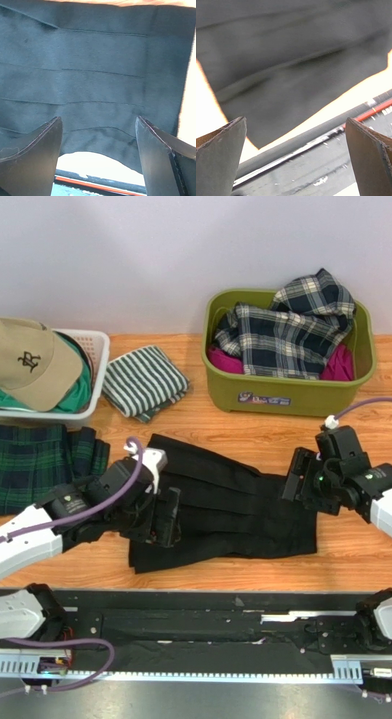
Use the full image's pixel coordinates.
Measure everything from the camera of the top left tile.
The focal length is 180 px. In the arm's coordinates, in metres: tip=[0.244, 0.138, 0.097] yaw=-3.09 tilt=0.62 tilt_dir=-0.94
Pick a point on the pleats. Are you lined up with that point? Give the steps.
Pleats: pixel (61, 80)
Where the gripper would land, going straight down: (124, 90)
Offset right in the picture ≈ -0.088 m
Offset up in the picture ≈ 0.008 m
Picture right, in the arm's axes = (cos(yaw), sin(yaw)) = (cos(-3.09), sin(-3.09)) = (-0.999, -0.052)
Picture up, in the arm's axes = (-sin(yaw), cos(yaw)) = (0.052, -0.999)
Move = offset right · picture right + offset up · picture up = -0.088 · (-0.999, -0.052) + 0.008 · (0.052, -0.999) = (0.088, -0.003) m
New position = tip + move = (0.244, 0.138) + (0.088, -0.003) = (0.332, 0.135) m
Length of the move = √(0.088² + (-0.003)²) = 0.088 m
Lined up (within 0.02 m)? 0.088 ≥ 0.02, so no
